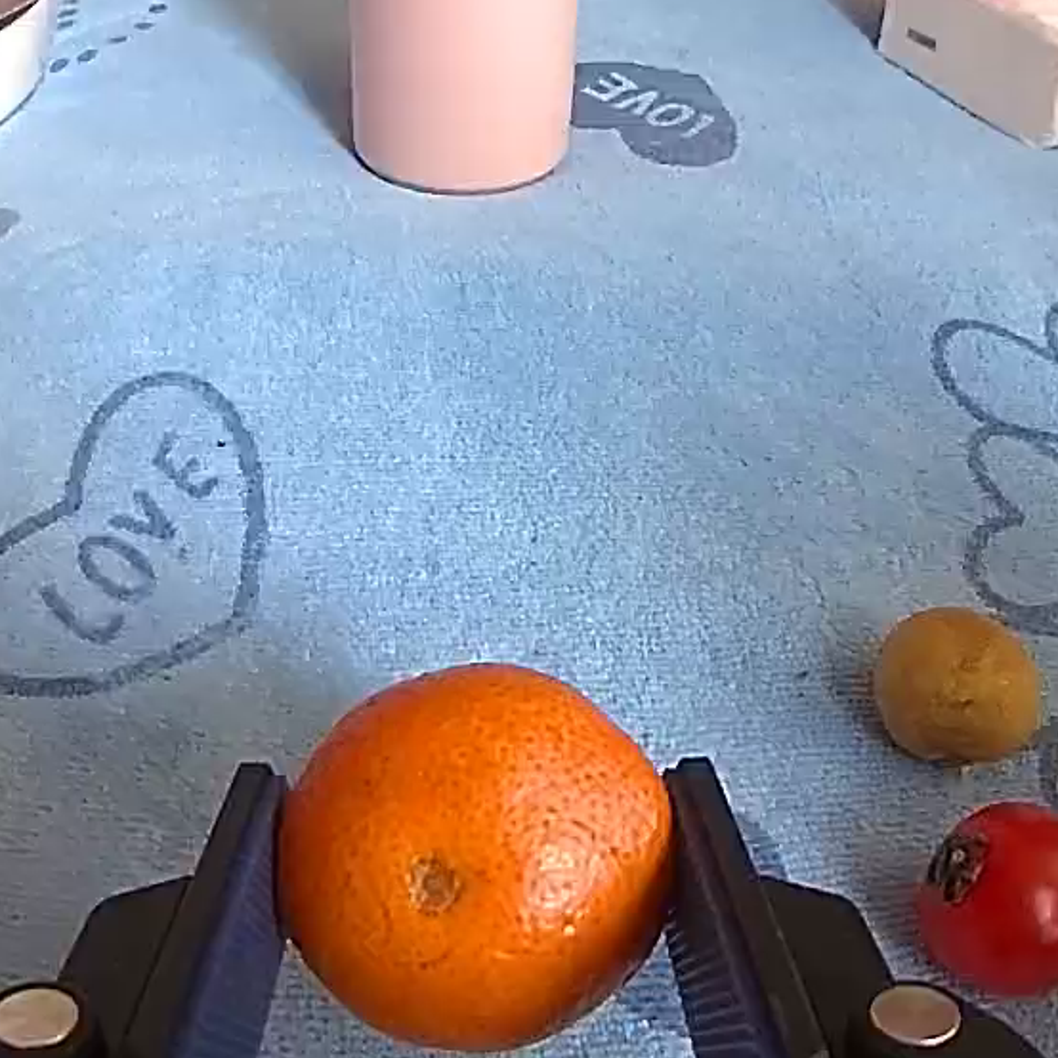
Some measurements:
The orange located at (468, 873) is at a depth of 0.099 m.
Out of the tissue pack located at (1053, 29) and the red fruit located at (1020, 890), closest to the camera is the red fruit.
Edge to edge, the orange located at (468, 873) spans 0.036 m.
